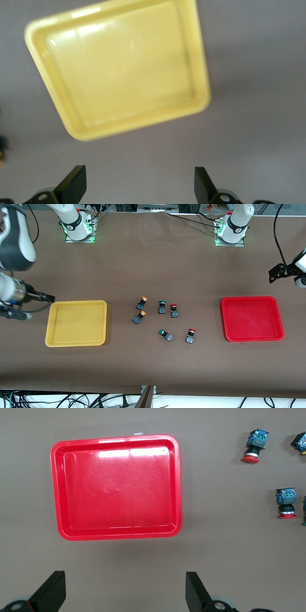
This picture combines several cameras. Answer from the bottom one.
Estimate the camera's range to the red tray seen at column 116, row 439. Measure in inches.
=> around 20.8 in
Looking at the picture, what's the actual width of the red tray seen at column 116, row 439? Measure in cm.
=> around 34.0 cm
